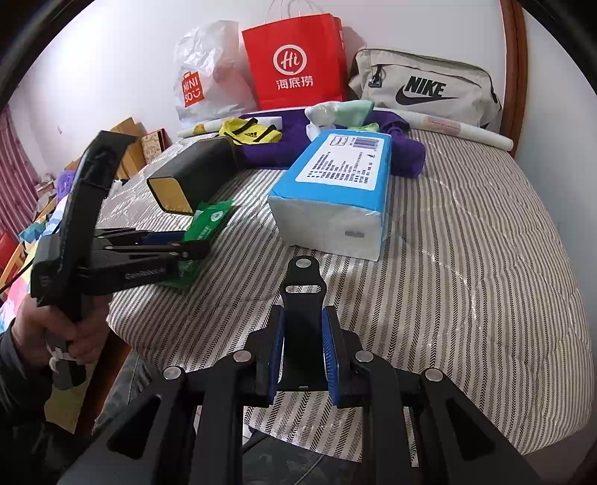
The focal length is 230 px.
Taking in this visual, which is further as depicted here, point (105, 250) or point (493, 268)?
point (493, 268)

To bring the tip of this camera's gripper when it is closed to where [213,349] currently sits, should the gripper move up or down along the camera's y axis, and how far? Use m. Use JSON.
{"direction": "down", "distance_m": 0.038}

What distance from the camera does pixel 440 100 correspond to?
34.1 cm

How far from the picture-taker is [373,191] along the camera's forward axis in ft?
0.520

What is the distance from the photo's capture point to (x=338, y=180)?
171mm

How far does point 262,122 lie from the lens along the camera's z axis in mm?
407

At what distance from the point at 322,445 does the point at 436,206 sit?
256 millimetres

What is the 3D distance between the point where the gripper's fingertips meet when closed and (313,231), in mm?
78

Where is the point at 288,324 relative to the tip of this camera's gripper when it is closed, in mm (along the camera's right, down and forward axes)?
(-9, 1, -10)

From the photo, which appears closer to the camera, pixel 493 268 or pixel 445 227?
pixel 493 268

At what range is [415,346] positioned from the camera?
5.50 inches

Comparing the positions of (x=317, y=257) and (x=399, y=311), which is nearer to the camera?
(x=399, y=311)

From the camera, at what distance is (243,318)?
6.88 inches

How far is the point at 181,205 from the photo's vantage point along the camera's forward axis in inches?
10.60

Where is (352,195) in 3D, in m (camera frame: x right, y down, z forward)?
(0.035, -0.042, 0.158)

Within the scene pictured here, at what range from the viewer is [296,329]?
11.7 cm

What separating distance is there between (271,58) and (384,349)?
24.58 inches

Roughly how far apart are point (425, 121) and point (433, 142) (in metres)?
0.067

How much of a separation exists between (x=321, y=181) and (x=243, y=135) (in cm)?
26.8

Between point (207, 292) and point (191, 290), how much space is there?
0.063 ft

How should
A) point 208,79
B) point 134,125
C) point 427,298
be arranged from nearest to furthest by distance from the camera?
1. point 427,298
2. point 208,79
3. point 134,125

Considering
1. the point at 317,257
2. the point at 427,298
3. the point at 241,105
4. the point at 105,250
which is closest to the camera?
the point at 105,250

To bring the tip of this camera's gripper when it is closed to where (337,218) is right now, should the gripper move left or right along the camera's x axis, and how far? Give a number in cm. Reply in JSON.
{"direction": "right", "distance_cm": 2.4}

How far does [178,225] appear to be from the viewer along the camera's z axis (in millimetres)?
269

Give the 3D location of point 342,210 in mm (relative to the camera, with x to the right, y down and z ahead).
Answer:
(28, -31, 158)

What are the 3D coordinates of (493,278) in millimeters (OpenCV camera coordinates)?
(175, 23, 157)

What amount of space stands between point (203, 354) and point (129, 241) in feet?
0.449
